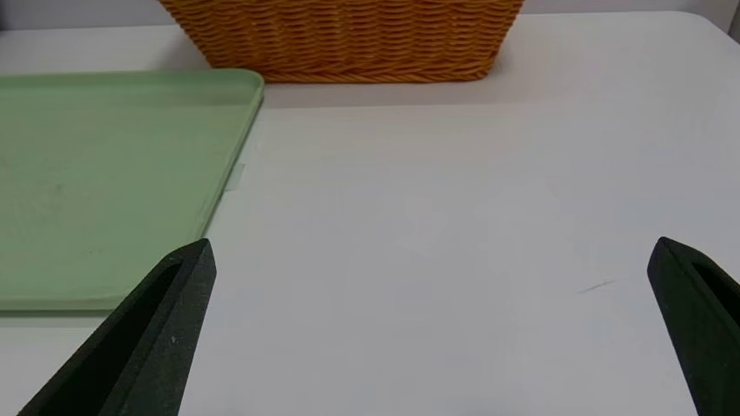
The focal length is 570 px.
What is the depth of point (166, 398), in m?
0.092
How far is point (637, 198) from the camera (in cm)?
32.1
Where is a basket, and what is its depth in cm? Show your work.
Position in the image: (330, 25)
Edge pixels: (177, 21), (512, 21)
Size in the image = 512 − 177 = 335 px
Actual size ≈ 24.5 cm
Depth = focal length × actual size / size in the image = 570 × 24.5 / 335 = 41.7 cm
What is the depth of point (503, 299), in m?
0.265
